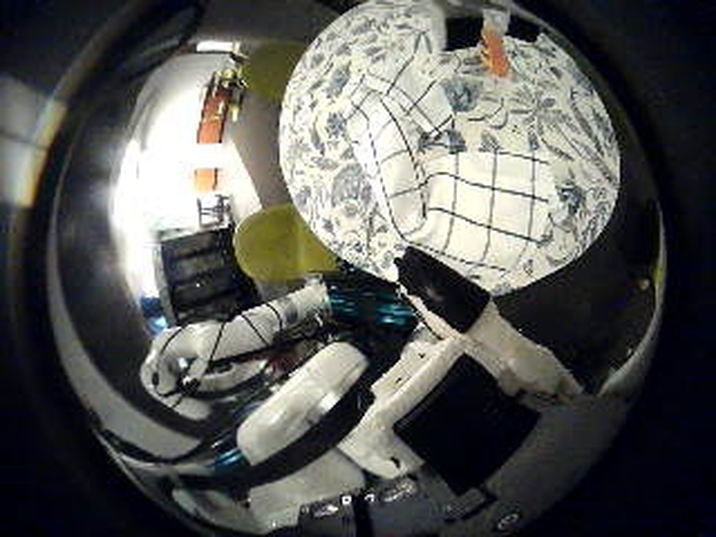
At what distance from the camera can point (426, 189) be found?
0.748ft

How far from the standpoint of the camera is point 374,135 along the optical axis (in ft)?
0.768

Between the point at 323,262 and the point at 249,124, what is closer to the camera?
the point at 323,262

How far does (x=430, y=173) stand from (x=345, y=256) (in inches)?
10.61

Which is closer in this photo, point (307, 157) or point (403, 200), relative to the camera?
point (403, 200)

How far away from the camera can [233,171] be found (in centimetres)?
279.6

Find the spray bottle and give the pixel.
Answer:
[495, 50]

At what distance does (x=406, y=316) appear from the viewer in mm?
432

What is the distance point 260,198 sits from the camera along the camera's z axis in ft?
7.299

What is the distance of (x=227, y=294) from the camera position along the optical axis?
9.790 ft

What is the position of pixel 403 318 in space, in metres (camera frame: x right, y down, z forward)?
(0.131, 0.148, 0.438)

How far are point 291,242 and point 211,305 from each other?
10.575 feet

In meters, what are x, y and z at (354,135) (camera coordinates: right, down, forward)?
(-0.002, -0.264, 0.294)

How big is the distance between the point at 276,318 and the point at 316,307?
0.150 m

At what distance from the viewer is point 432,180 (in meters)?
0.206

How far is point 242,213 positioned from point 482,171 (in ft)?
11.860

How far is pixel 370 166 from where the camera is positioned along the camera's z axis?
0.832 feet
